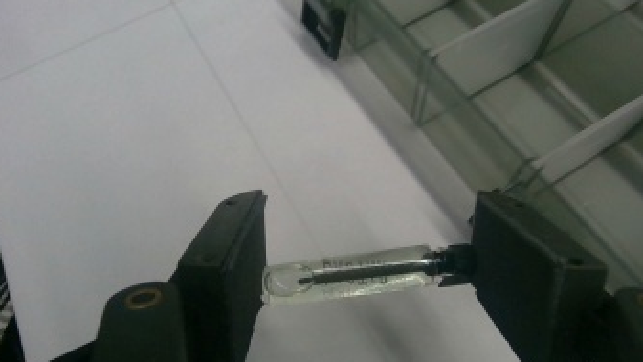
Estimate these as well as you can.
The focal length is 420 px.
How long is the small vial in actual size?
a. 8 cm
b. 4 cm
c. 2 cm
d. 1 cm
b

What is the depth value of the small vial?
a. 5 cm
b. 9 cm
b

